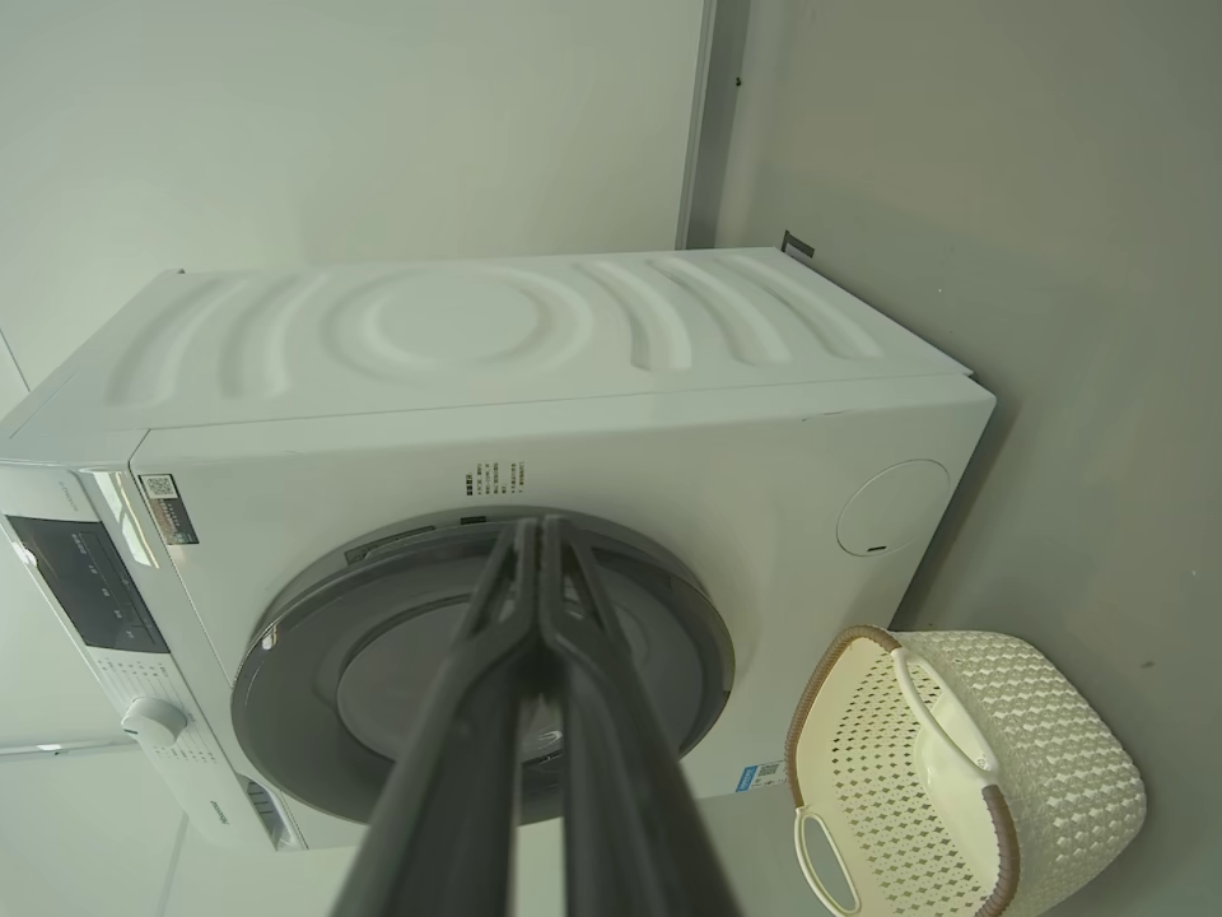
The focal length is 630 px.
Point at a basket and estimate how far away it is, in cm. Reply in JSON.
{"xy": [959, 762], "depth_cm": 41.5}
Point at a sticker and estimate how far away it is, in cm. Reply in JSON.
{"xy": [161, 492], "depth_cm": 44.1}
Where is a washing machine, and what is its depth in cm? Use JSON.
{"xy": [262, 473], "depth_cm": 44.2}
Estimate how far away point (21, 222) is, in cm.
90.1
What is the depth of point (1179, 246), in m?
0.387
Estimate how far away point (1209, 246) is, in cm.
36.8
